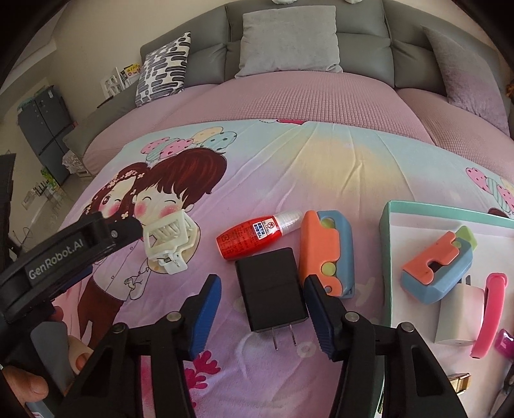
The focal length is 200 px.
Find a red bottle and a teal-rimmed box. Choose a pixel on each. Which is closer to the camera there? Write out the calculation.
Red bottle: pixel (254, 236), depth ≈ 15.5 cm
Teal-rimmed box: pixel (387, 257), depth ≈ 11.5 cm
Comparison: 11.5 < 15.5
Closer to the camera: teal-rimmed box
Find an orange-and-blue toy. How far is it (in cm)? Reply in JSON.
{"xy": [324, 254], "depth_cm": 13.3}
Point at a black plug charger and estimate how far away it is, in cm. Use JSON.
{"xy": [271, 289], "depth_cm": 12.0}
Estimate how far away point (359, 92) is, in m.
0.365
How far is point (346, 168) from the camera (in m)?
0.197
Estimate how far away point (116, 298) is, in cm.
15.7
